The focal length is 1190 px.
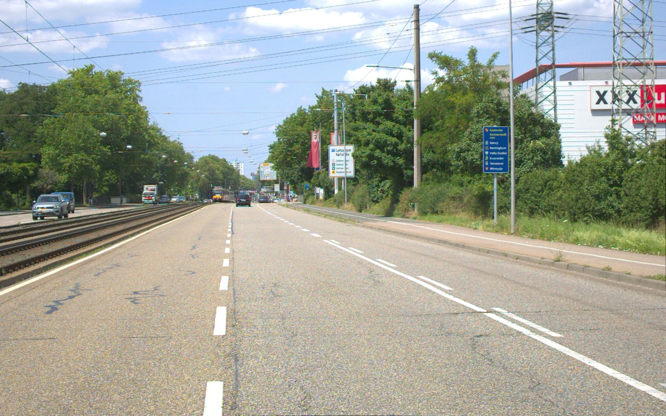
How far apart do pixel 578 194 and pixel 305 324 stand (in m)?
31.3

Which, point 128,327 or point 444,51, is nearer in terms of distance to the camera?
point 128,327

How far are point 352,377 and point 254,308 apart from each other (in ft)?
19.3

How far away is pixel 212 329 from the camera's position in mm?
13038

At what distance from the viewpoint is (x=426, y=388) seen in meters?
9.29

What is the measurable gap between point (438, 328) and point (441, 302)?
3034mm

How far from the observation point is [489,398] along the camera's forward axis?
885cm

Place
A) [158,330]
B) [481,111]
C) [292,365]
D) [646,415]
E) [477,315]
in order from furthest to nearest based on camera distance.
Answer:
1. [481,111]
2. [477,315]
3. [158,330]
4. [292,365]
5. [646,415]

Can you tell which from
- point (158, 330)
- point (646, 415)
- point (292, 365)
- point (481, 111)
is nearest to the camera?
point (646, 415)

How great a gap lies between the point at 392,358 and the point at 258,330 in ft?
8.37

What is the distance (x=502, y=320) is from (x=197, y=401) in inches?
244

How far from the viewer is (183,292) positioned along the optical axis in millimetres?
18131

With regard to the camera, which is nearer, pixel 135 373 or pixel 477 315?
pixel 135 373

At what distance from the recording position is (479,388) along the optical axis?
9.25 meters

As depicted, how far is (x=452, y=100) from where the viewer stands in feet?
207

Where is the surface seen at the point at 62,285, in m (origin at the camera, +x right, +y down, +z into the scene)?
(-4.32, 1.31, 19.20)

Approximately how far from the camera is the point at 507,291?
1825 cm

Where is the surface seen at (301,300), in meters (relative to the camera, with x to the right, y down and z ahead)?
(-0.41, 1.35, 16.69)

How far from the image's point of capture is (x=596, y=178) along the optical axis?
42.4m

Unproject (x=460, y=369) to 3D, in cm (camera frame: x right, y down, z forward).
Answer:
(112, 142, 1024)

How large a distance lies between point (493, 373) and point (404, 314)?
4765 mm

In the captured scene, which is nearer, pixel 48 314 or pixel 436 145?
pixel 48 314

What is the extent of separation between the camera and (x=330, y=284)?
768 inches
